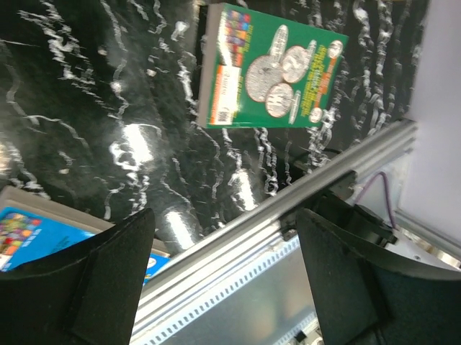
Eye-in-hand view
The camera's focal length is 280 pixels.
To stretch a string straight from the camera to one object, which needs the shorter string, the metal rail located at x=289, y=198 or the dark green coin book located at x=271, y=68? the dark green coin book
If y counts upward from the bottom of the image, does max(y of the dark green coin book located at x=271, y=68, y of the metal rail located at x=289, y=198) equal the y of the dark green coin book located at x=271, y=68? yes
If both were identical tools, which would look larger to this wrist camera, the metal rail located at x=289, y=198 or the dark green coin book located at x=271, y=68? the dark green coin book
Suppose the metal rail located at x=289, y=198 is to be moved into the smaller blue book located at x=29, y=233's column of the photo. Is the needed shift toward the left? yes
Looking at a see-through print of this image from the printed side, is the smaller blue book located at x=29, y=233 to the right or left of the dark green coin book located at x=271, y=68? left
